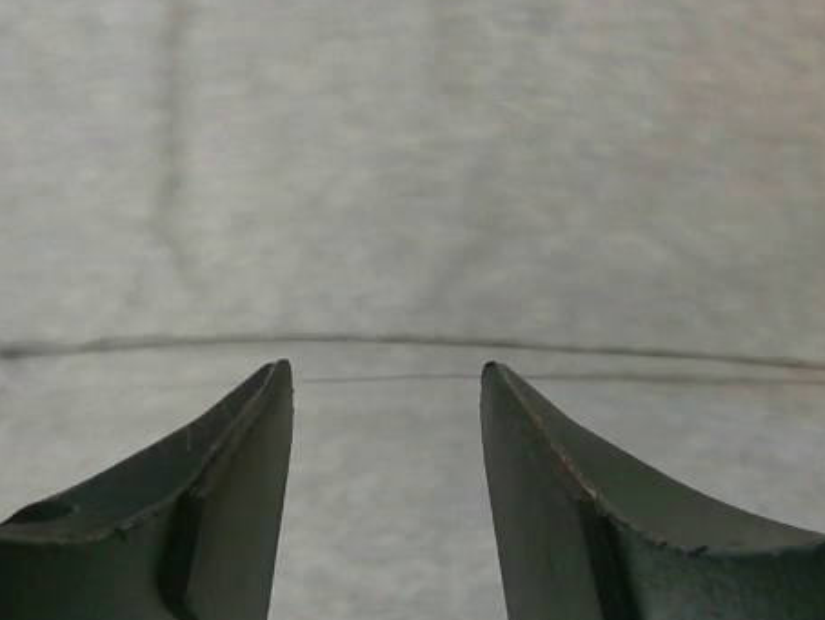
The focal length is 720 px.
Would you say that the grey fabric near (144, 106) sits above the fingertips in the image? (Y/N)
Y.
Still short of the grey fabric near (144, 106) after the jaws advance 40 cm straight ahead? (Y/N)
N
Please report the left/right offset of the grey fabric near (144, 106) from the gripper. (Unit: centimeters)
I need to move sideways to line up with the grey fabric near (144, 106), and the move is 9 cm to the left.
